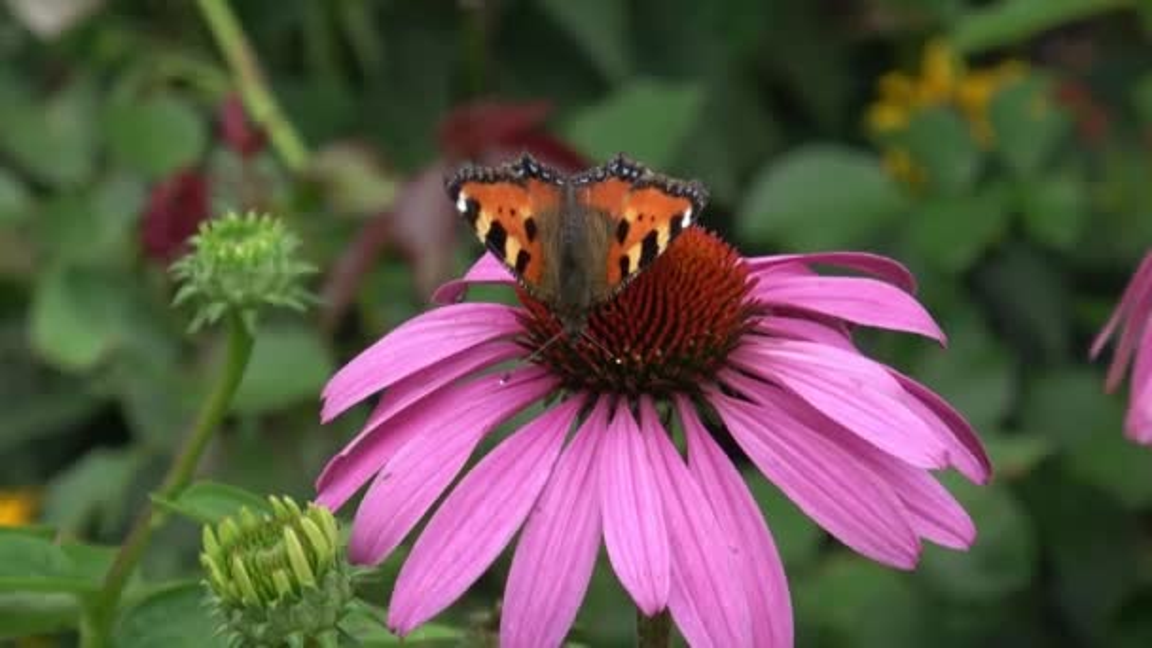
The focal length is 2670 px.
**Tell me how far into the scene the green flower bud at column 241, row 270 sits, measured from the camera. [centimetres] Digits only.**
44.2

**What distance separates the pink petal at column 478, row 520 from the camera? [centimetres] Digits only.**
38.7

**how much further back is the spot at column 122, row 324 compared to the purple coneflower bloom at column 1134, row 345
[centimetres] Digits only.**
20.7

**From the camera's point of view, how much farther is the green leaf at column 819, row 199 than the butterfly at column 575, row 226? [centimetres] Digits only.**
27.5

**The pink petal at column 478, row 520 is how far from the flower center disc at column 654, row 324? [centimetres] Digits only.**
6.1

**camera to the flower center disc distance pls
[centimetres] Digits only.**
43.4

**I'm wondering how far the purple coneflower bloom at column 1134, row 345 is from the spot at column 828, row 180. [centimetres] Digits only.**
26.7

